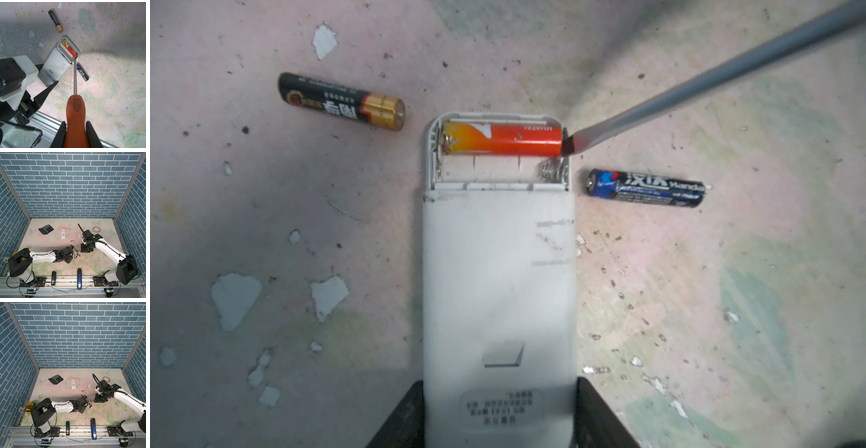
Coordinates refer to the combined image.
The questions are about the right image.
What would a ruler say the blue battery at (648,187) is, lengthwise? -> 0.045 m.
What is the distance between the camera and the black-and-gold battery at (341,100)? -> 0.091 m.
